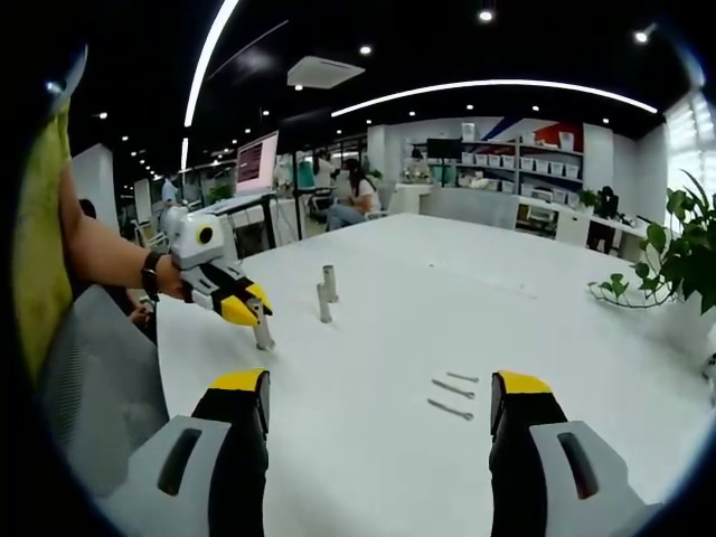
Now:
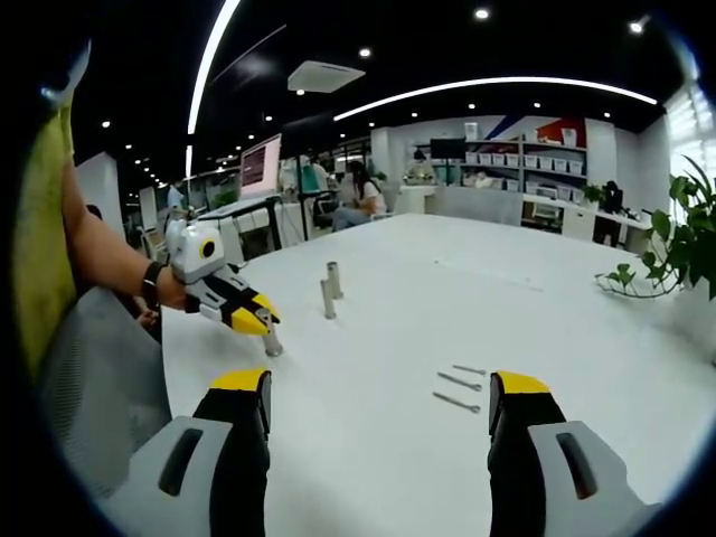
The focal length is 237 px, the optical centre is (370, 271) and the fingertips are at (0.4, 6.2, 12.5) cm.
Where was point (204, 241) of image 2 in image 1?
[201, 226]
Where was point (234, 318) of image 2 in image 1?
[224, 306]
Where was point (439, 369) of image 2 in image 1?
[433, 377]
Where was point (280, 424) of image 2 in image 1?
[277, 424]
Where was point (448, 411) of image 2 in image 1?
[442, 418]
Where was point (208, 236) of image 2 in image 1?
[206, 222]
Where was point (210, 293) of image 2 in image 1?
[204, 280]
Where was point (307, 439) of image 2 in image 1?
[302, 438]
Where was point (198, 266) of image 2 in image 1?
[195, 252]
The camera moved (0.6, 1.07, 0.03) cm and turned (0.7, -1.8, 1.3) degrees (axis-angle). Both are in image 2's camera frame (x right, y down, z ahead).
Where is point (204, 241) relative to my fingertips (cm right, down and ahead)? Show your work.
In image 1: (201, 226)
Lens distortion: too large to triangulate
Estimated depth ≈ 24.5 cm
Right of the camera ≈ -21.1 cm
Down from the camera ≈ -3.9 cm
From the fingertips = (right, down, depth) − fingertips = (-21.1, -3.9, 24.5) − (0.4, 6.2, 12.5) = (-21.5, -10.1, 12.0) cm
Between the fingers? no
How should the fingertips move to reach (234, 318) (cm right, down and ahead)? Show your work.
In image 1: (224, 306)
Lens distortion: too large to triangulate
Estimated depth ≈ 24.5 cm
Right of the camera ≈ -16.2 cm
Down from the camera ≈ 5.6 cm
From the fingertips = (right, down, depth) − fingertips = (-16.2, 5.6, 24.5) − (0.4, 6.2, 12.5) = (-16.6, -0.6, 12.0) cm
Between the fingers? no
